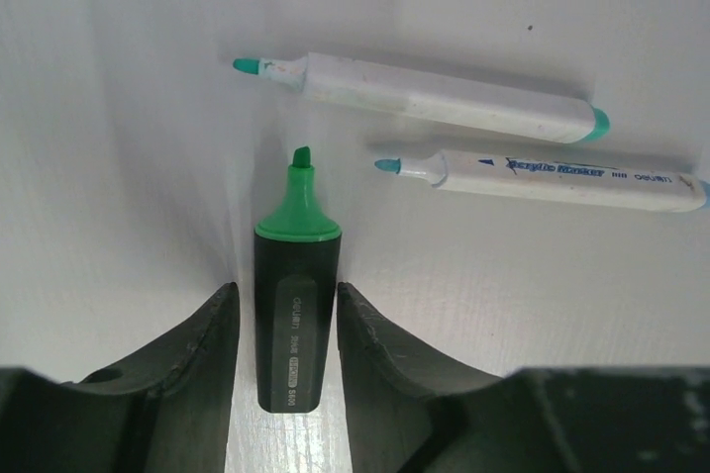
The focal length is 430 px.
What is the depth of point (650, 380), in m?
0.033
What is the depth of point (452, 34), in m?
0.122
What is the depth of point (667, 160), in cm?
14.0
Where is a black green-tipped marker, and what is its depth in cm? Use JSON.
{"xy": [297, 233], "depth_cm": 12.8}
